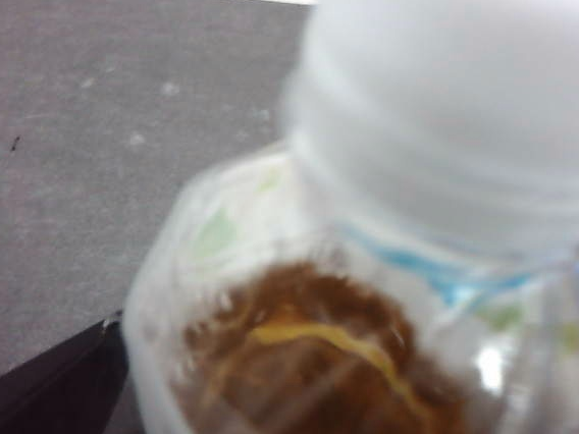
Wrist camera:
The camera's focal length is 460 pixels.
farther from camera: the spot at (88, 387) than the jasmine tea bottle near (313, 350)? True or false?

False

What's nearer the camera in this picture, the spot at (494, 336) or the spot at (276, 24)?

The spot at (494, 336)

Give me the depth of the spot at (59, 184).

Roughly 0.302 metres

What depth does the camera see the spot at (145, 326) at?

Roughly 0.207 metres

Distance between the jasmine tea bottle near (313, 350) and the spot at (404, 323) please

Roughly 0.057 metres

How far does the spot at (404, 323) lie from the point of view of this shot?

Roughly 0.221 metres

